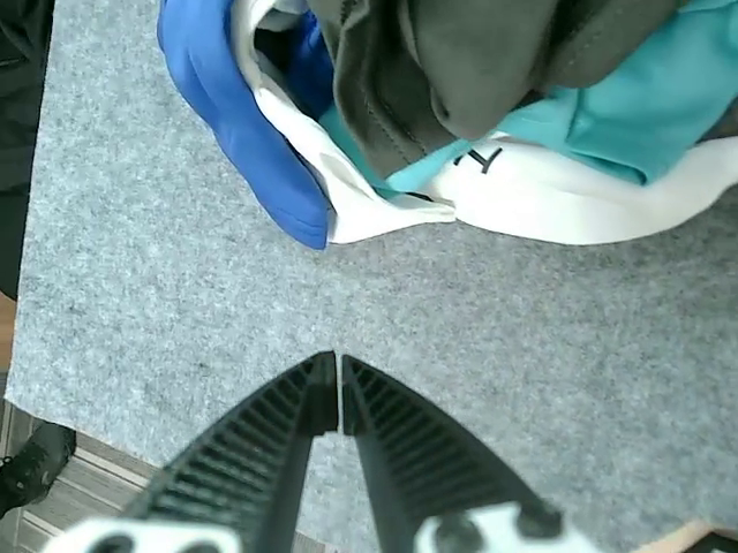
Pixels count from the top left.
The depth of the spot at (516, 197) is 9 inches.
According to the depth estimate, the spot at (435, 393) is 11 inches from the camera.
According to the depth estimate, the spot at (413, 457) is 4 inches from the camera.
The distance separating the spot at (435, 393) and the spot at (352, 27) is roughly 7 inches.
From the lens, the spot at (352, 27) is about 6 inches away.
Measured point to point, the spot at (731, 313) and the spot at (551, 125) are 5 inches apart.
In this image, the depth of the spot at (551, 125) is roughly 8 inches.
